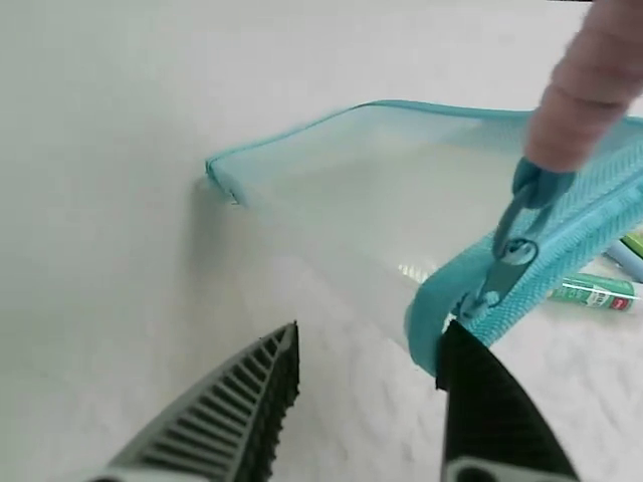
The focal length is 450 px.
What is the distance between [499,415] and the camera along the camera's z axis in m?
0.091

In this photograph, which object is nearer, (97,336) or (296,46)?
(97,336)

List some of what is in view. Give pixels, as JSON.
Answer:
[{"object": "pink charm", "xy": [592, 80]}, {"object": "teal zipper band", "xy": [592, 216]}]

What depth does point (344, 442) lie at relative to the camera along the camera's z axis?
241mm

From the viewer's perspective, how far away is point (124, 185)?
279mm

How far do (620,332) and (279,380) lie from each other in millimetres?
247

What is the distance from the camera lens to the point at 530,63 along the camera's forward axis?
0.333 m

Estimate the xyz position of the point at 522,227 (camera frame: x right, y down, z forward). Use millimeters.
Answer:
(52, -4, 118)

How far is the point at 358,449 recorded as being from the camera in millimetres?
240

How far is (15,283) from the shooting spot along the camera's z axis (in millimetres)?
255

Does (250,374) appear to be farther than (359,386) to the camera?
No

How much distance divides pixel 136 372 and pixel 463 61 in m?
0.295

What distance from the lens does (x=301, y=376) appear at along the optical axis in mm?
250

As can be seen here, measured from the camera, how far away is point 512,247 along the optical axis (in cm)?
12.0

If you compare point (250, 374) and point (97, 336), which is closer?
point (250, 374)

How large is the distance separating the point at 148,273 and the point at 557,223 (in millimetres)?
214

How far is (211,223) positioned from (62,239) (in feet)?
0.279

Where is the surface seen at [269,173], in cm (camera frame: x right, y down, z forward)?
(-3.3, -4.5, 28.7)
